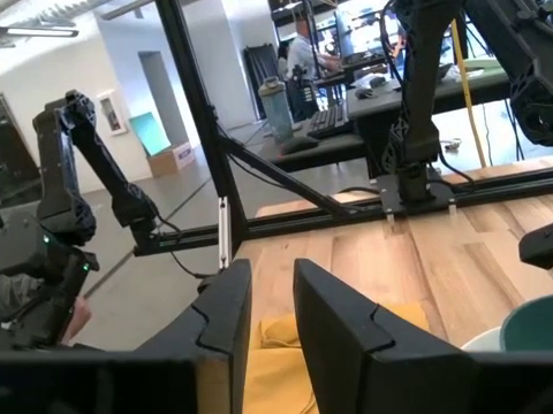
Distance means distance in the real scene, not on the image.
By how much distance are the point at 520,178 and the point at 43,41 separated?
5.674 meters

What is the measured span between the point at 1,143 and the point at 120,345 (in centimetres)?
383.5

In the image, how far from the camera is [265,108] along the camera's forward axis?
131.2 centimetres

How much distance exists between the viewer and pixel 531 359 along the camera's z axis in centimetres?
3.7

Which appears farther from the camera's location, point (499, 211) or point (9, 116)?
point (9, 116)

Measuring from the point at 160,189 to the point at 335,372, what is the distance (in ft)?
15.896

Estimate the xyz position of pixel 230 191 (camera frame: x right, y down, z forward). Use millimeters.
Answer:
(-96, -32, 765)

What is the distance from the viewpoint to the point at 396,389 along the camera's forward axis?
0.053m

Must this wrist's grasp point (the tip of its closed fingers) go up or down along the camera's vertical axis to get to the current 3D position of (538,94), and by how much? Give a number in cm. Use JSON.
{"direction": "up", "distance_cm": 12.4}

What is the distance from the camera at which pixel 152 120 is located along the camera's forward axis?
17.206ft

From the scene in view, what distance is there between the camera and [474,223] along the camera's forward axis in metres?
0.649

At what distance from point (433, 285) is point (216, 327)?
0.516m

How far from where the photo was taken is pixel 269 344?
448mm

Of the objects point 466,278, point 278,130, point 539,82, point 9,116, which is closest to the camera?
point 539,82

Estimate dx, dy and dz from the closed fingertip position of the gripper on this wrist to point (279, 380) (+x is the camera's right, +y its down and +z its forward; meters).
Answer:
(0.003, 0.170, 0.297)

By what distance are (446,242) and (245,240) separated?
382 millimetres

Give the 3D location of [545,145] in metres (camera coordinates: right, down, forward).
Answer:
(0.254, -0.059, 0.377)

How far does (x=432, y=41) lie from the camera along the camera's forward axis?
555 mm

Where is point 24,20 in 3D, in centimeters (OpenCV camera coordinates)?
(-297.4, -221.9, 410.3)

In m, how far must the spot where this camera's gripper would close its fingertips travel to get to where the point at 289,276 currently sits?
0.528

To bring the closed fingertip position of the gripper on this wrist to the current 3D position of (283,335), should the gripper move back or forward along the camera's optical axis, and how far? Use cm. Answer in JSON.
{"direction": "forward", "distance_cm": 34.7}

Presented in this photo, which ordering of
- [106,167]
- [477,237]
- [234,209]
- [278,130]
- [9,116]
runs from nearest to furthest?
[477,237] < [106,167] < [234,209] < [278,130] < [9,116]

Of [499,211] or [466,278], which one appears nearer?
[466,278]

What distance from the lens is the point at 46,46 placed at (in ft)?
15.221

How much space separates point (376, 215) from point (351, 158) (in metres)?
0.413

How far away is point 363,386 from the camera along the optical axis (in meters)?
0.064

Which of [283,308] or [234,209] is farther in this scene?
[234,209]
